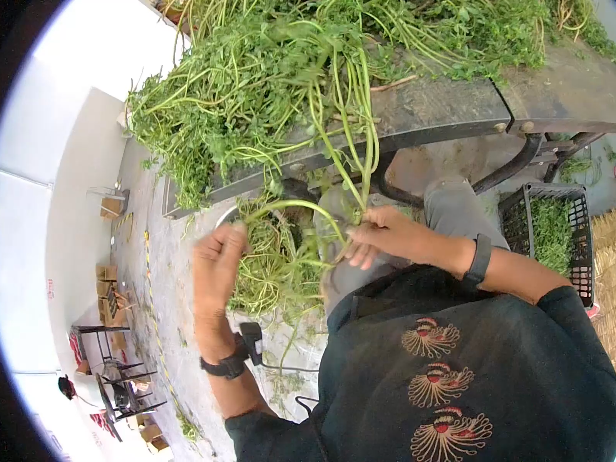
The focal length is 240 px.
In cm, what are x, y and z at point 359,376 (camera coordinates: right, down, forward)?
(4.9, 15.4, 21.2)

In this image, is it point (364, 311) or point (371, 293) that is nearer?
point (364, 311)

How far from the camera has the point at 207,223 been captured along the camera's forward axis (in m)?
1.49

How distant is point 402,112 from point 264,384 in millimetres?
1403

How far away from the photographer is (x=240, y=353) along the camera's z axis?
11.08 inches

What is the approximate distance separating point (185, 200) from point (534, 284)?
57.5 centimetres

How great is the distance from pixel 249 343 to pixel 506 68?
61.0 centimetres

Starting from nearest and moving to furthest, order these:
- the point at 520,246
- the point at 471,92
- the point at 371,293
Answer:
1. the point at 471,92
2. the point at 371,293
3. the point at 520,246

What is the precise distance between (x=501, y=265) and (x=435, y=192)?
30.1cm

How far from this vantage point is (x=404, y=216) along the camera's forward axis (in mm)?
279

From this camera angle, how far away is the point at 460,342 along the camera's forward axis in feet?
0.62

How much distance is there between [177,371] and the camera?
5.032 feet

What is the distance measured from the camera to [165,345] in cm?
160.0

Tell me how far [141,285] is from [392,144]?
2.39m

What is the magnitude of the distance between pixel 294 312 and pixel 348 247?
865 mm

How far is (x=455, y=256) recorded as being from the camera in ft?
0.81

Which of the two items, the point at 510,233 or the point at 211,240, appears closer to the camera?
the point at 211,240

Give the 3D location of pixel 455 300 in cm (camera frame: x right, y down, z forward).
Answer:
(18.1, 8.8, 24.5)

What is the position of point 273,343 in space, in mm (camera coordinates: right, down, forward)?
(-202, 592, 1156)

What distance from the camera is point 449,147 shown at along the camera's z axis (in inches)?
36.65

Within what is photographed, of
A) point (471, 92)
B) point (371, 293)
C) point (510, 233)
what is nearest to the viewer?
point (471, 92)

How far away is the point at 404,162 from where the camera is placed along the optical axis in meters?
1.05

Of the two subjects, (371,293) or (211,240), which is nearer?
(211,240)
